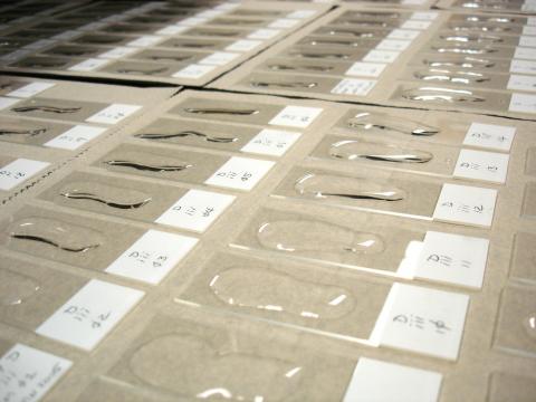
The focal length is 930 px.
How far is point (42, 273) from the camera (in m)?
0.253
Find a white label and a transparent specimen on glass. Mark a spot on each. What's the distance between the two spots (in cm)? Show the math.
White label: at (91, 314), depth ≈ 23.4 cm
Transparent specimen on glass: at (280, 294), depth ≈ 23.8 cm
Gap across the image ≈ 4.8 cm
Depth gap = 23.8 - 23.4 = 0.4 cm
Total distance = sqrt(gap across the image^2 + depth gap^2) = sqrt(4.8^2 + 0.4^2) = 4.8 cm
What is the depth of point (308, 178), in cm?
29.4
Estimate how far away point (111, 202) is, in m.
0.287
